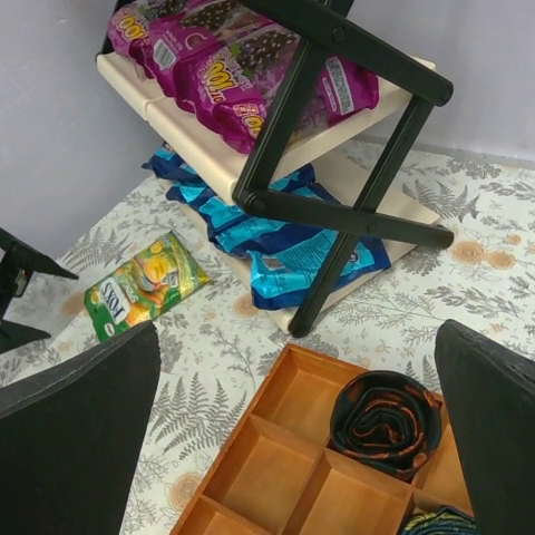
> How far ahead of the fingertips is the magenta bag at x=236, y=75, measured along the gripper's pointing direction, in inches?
13.3 inches
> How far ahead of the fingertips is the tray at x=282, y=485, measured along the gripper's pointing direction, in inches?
2.3 inches
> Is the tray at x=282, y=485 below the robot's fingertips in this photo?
yes
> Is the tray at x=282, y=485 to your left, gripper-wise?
yes
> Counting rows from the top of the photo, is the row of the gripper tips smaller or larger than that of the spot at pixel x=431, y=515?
smaller
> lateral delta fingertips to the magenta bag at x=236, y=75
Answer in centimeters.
left by 5.6 centimeters
